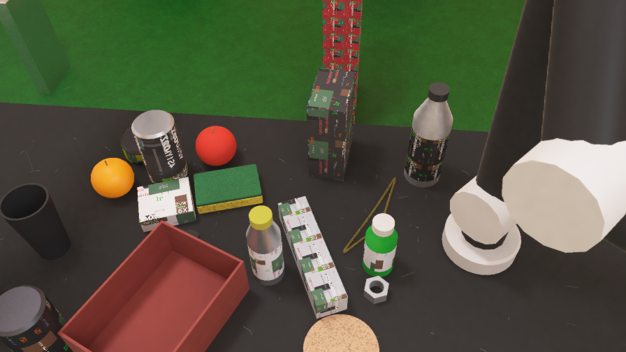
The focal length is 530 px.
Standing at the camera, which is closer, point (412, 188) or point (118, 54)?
point (412, 188)

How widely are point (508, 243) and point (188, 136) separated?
1.909 feet

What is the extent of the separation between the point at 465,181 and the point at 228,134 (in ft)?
1.349

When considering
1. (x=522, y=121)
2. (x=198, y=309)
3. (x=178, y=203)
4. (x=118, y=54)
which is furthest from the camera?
(x=118, y=54)

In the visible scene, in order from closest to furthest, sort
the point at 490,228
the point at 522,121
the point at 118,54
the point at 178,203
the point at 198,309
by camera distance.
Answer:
the point at 522,121, the point at 490,228, the point at 198,309, the point at 178,203, the point at 118,54

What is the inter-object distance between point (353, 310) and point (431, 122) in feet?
0.974

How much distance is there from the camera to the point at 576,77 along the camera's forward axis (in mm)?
401

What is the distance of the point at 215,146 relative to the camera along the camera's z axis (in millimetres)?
882

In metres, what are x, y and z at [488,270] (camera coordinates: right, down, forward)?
(0.254, 0.137, 0.763)

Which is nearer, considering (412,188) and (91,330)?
(91,330)

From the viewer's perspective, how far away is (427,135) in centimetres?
80.0

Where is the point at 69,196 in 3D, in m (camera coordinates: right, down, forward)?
(-0.409, 0.035, 0.888)

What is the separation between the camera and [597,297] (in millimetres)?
750

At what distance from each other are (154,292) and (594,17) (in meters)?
0.641

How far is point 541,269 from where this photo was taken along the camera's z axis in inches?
30.78

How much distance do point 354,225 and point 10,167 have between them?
2.017 feet

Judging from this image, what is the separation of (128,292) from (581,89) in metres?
0.623

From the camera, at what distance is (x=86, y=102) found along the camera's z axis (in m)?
2.440

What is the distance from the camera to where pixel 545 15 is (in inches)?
19.55

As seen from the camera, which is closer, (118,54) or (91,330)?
(91,330)

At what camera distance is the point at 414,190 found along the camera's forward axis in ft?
2.905

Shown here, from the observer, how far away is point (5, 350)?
0.712 m

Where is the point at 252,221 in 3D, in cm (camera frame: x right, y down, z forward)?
(-7.7, 5.8, 67.4)
